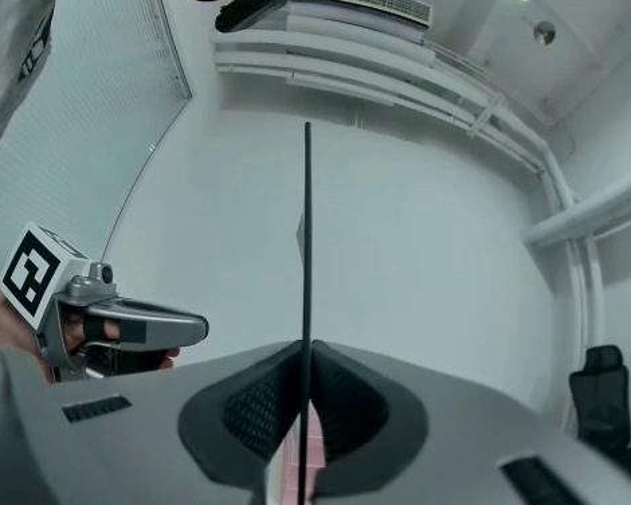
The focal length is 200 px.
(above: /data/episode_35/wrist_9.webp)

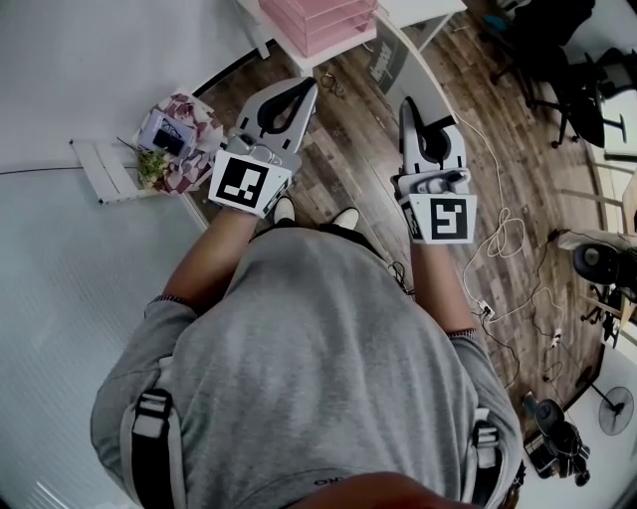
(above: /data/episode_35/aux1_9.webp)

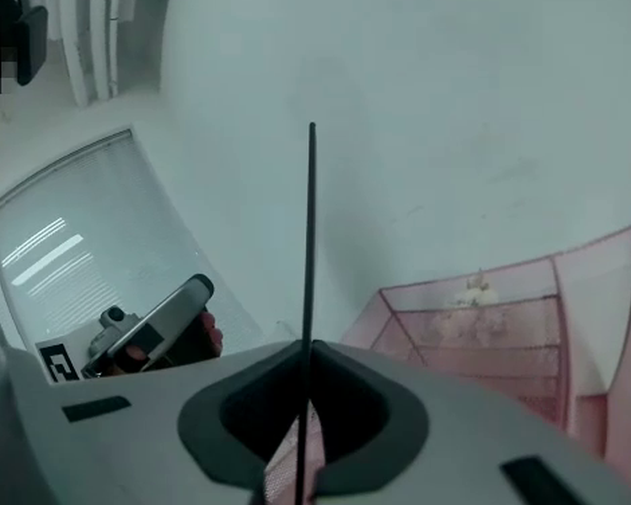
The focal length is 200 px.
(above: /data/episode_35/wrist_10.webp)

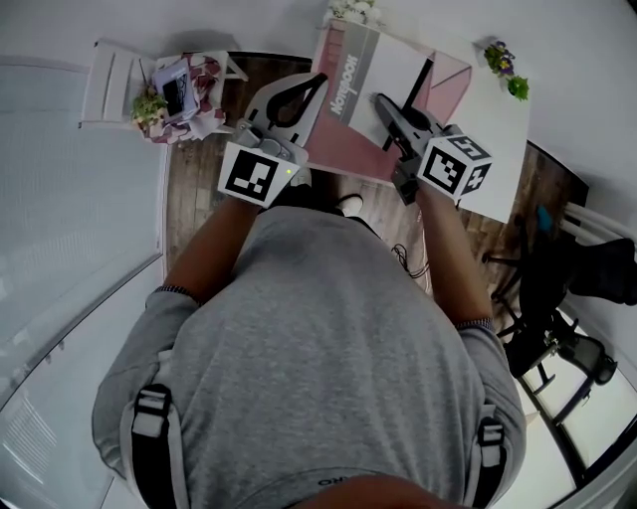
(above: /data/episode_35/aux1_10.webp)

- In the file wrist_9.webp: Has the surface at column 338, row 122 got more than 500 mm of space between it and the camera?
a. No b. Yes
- b. Yes
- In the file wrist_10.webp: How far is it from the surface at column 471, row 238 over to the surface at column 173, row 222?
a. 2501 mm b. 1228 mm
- b. 1228 mm
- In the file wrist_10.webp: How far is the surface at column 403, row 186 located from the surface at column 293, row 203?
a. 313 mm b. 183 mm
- a. 313 mm
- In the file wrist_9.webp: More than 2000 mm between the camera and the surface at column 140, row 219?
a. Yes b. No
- b. No
